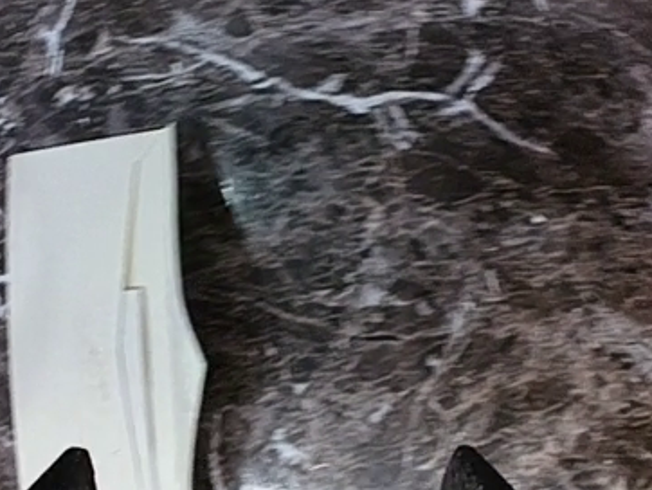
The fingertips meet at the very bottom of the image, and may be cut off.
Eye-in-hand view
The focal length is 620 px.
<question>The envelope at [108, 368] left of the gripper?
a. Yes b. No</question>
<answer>a</answer>
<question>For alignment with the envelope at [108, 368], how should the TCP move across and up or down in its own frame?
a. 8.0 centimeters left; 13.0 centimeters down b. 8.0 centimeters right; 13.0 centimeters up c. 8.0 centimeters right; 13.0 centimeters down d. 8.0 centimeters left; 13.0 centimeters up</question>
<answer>a</answer>
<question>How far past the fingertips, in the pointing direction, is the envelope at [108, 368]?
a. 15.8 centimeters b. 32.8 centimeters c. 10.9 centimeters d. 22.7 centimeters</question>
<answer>a</answer>
